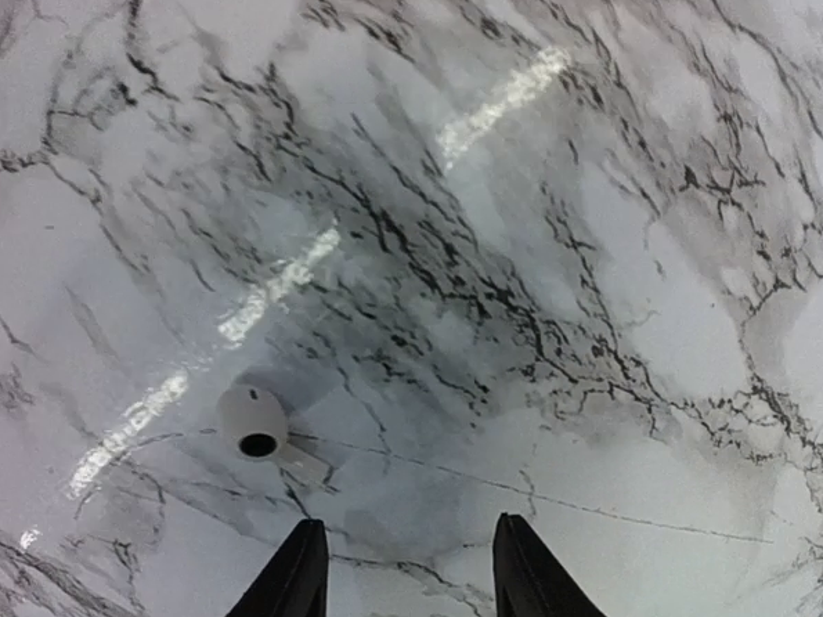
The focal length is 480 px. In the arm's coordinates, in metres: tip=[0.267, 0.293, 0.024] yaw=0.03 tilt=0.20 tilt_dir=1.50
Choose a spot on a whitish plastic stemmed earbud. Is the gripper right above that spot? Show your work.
Whitish plastic stemmed earbud: pixel (251, 412)
Where the gripper would land: (410, 493)
Offset right in the image ≈ -0.034 m
Offset up in the image ≈ 0.027 m
Image right, in the arm's axes = (cos(yaw), sin(yaw)) = (cos(0.03), sin(0.03)) = (1.000, 0.030)
Image up, in the arm's axes = (-sin(yaw), cos(yaw)) = (-0.030, 1.000)
Move = offset right * image right + offset up * image up = -0.034 * (1.000, 0.030) + 0.027 * (-0.030, 1.000) = (-0.035, 0.026) m
New position = tip + move = (0.267, 0.293) + (-0.035, 0.026) = (0.232, 0.319) m
Distance to move = sqrt((-0.035)^2 + 0.026^2) = 0.044 m
Lined up (within 0.02 m)? 0.044 >= 0.02, so no
